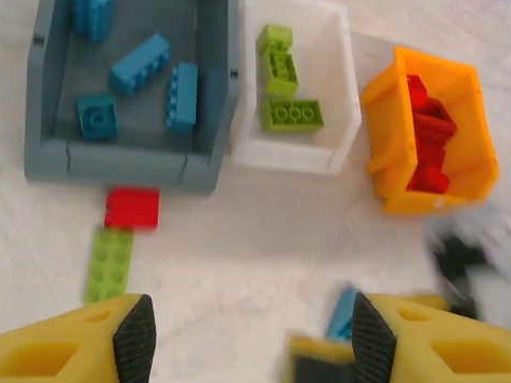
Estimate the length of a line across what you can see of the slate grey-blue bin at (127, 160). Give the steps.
Actual size ≈ 15.0 cm
Edges: (33, 33), (237, 48)
Apparent size = √((237 - 33)² + (48 - 33)²) = 205 px
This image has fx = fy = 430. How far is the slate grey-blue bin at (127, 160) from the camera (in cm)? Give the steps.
Distance = focal length × actual size / apparent size = 430 × 15.0 / 205 = 31.5 cm
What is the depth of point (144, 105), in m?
0.424
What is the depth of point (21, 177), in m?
0.365
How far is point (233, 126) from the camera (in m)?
0.403
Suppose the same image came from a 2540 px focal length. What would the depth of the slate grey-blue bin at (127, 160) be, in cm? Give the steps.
Distance = focal length × actual size / apparent size = 2540 × 15.0 / 205 = 185.9 cm
